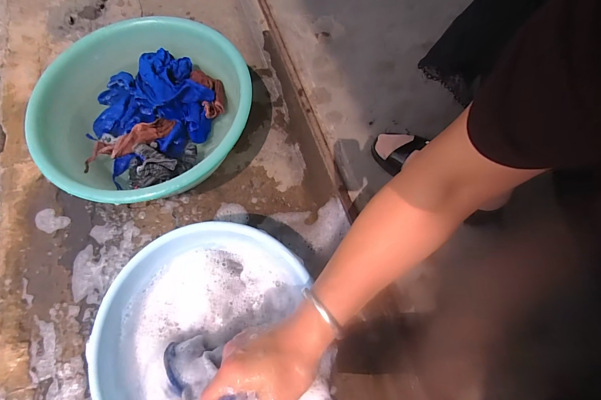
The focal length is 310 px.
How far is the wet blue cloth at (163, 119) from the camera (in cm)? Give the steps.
Endpoints: (190, 58), (117, 188)
Actual size ≈ 27.4 cm
Apparent size = √((190 − 117)² + (188 − 58)²) = 149 px
Depth = focal length × actual size ÷ apparent size = 310 × 27.4 ÷ 149 = 57.0 cm
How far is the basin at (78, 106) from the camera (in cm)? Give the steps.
Endpoints: (26, 110), (250, 110)
Actual size ≈ 40.3 cm
Apparent size = 250 − 26 = 224 px
Depth = focal length × actual size ÷ apparent size = 310 × 40.3 ÷ 224 = 55.8 cm
